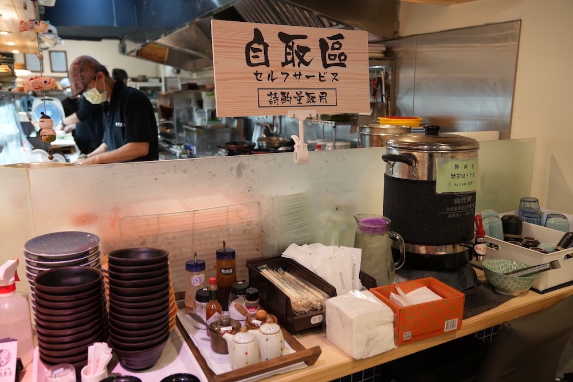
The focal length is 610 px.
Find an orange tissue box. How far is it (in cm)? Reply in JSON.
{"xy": [425, 311], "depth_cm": 139.7}
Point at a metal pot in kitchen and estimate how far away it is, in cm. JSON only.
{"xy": [431, 195], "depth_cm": 160.1}
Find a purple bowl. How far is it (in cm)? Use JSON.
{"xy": [69, 314], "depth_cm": 123.3}
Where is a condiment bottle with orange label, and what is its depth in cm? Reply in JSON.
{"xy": [225, 274], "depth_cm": 151.6}
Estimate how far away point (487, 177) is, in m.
2.115
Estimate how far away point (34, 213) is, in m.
1.416
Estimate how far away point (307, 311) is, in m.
1.428
